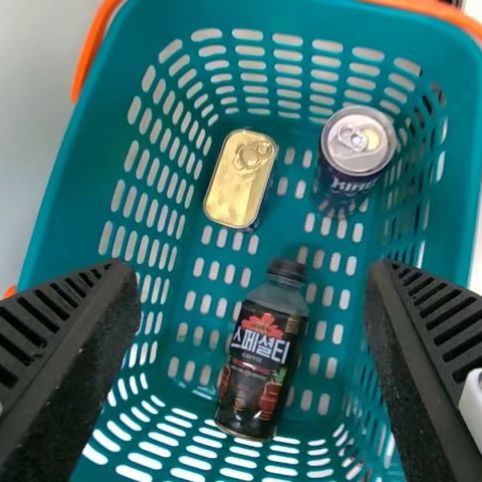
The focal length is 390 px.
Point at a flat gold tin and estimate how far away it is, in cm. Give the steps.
Pixel: (241, 178)
Opposite edges: (224, 225), (255, 132)
Size in the image = sqrt((255 - 224)^2 + (225 - 132)^2) = 98 px
Real size: about 10.1 cm
Depth = focal length * real size / size in the image = 390 * 10.1 / 98 = 40.2 cm
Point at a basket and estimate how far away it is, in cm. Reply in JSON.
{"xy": [207, 15], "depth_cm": 30.8}
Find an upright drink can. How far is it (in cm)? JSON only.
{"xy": [356, 150], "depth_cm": 28.7}
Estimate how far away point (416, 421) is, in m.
0.075
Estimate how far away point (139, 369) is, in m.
0.381
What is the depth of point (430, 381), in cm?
7.5
